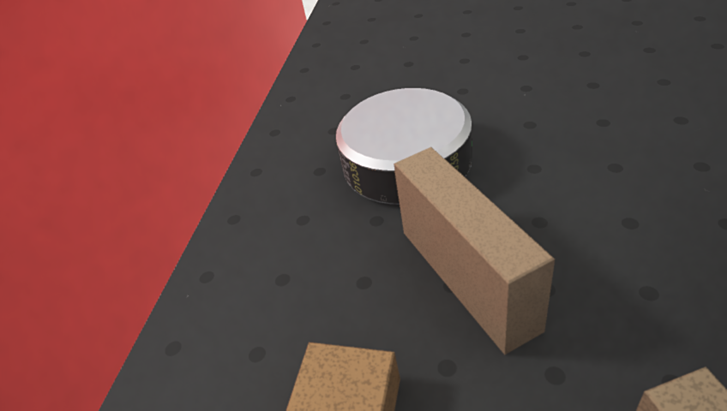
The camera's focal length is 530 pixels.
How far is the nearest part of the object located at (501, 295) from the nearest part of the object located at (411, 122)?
Around 0.5 inches
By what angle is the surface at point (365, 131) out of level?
Around 0°
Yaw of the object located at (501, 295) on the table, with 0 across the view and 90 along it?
Around 63°
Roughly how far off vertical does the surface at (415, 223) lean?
Around 0°
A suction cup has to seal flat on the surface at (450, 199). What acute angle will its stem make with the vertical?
Around 0°
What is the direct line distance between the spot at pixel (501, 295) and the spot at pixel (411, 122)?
Around 5.7 inches
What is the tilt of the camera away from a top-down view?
Around 47°
